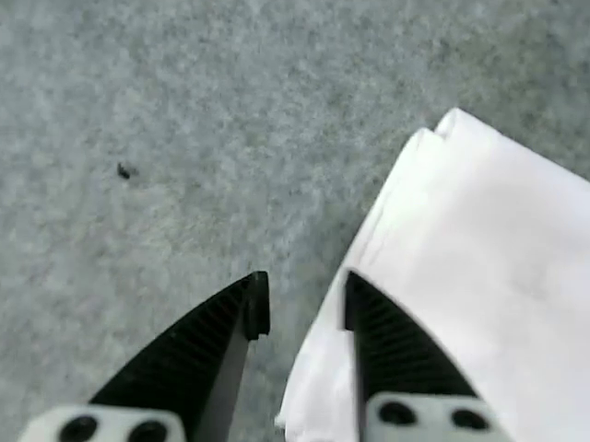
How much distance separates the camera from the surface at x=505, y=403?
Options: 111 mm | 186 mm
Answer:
186 mm
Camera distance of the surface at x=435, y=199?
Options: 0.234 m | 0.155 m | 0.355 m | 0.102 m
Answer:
0.155 m
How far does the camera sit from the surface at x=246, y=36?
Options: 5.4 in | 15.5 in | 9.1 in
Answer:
5.4 in
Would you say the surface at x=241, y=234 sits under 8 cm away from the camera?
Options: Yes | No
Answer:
No
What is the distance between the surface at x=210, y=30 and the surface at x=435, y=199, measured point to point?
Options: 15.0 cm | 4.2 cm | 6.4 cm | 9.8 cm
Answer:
9.8 cm
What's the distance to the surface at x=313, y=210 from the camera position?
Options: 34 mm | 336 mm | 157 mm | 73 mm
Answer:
157 mm
